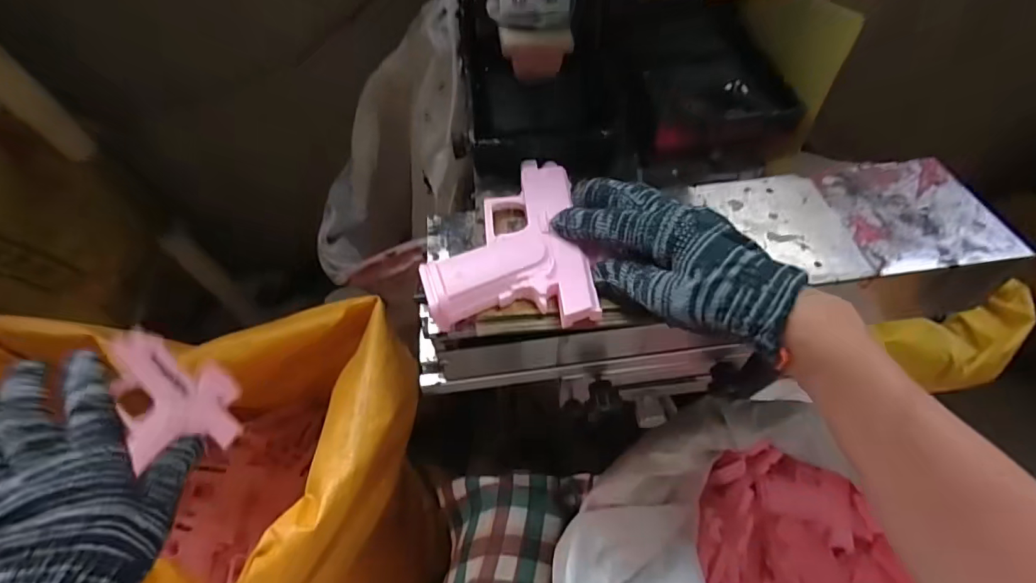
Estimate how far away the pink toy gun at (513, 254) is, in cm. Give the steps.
Edge pixels: (418, 268), (590, 268)
Physical span ≈ 11.7 cm
Apparent span = 590 − 418 = 172 px
Focal length ≈ 480 px
Depth = focal length × physical span / apparent span = 480 × 11.7 / 172 = 32.7 cm
